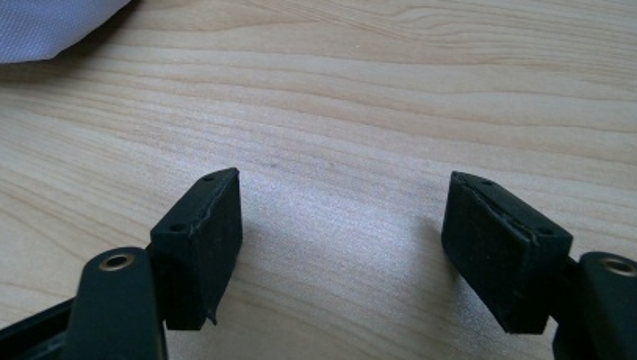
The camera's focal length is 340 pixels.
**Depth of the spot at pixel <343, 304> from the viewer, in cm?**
Approx. 9.6 cm

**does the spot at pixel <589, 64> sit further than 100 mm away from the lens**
Yes

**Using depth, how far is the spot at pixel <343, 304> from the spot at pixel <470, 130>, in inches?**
Approx. 3.1 in

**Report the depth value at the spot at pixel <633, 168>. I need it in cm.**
Approx. 12.0 cm

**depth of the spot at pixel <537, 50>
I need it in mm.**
Approx. 149 mm

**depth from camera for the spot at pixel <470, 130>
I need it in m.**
Approx. 0.127 m

